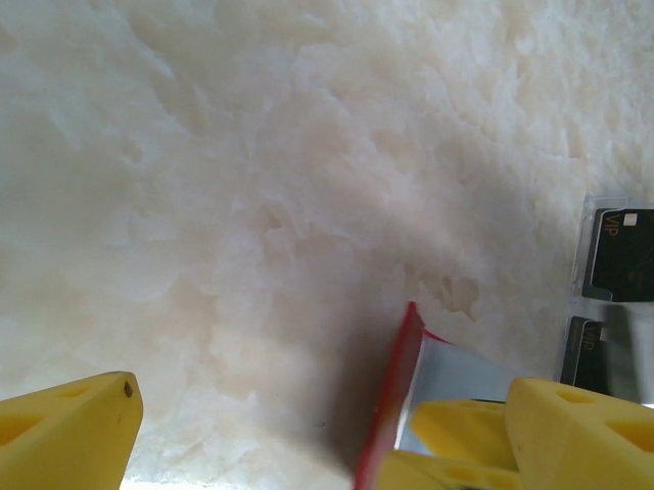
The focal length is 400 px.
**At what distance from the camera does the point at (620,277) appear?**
approx. 0.339 m

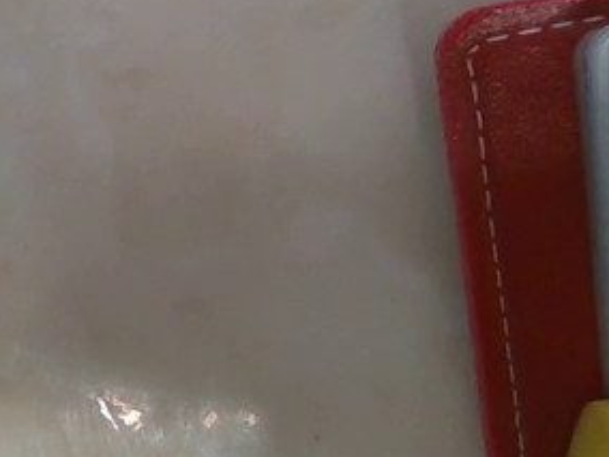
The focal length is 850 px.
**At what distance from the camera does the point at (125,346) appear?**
approx. 0.104 m

